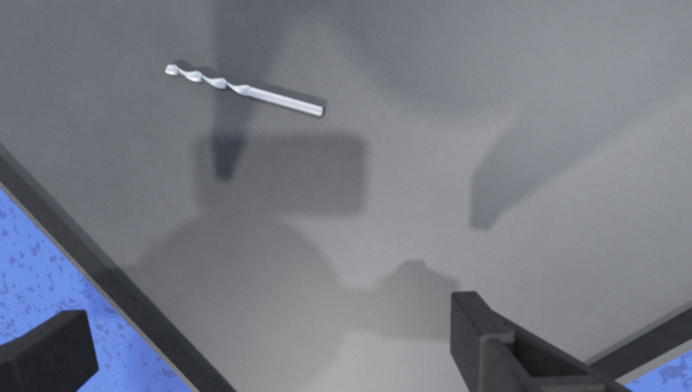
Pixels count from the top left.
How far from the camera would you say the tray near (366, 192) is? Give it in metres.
Estimated at 0.112 m.
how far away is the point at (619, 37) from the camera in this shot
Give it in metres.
The point at (619, 37) sits about 0.088 m away.
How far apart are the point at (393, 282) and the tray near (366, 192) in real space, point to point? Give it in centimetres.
3.5 cm or so.
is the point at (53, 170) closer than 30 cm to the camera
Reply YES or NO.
YES
